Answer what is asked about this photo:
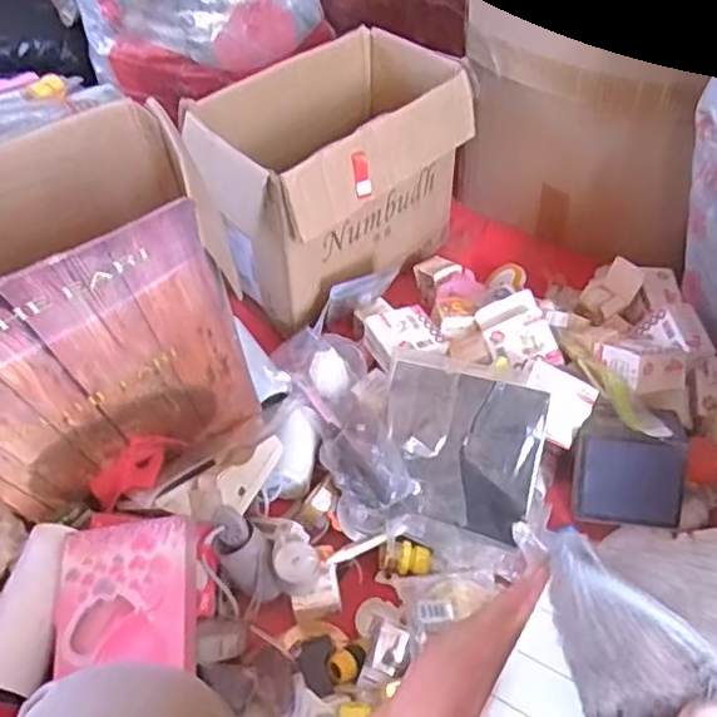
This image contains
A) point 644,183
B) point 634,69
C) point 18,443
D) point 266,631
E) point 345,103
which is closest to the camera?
point 18,443

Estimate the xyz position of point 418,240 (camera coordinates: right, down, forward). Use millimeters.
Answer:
(99, -198, 1190)

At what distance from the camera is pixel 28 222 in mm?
799

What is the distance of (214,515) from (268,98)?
606 mm

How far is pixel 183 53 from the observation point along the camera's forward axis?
46.91 inches

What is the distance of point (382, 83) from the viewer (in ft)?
3.932

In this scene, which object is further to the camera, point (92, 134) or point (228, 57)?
point (228, 57)

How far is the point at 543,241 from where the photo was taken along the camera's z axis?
1.280 metres

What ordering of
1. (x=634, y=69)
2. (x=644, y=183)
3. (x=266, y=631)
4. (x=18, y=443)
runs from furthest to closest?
1. (x=644, y=183)
2. (x=634, y=69)
3. (x=266, y=631)
4. (x=18, y=443)

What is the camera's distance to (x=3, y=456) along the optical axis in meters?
0.703

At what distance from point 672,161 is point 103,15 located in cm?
92.6

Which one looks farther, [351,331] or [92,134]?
[351,331]

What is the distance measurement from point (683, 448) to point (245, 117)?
728 mm

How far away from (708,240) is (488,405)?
36.3cm

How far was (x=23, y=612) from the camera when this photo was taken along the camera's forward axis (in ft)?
2.510

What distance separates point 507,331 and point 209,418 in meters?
0.400

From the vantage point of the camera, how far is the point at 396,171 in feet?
3.291

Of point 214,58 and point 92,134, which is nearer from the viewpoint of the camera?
point 92,134

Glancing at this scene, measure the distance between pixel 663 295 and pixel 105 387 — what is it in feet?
2.626

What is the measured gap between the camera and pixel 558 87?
1002 mm

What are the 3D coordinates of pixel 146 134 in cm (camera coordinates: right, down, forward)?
(-22.4, -23.6, 75.2)

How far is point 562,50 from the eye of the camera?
968mm

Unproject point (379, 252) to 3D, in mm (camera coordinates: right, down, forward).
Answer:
(32, -166, 1115)
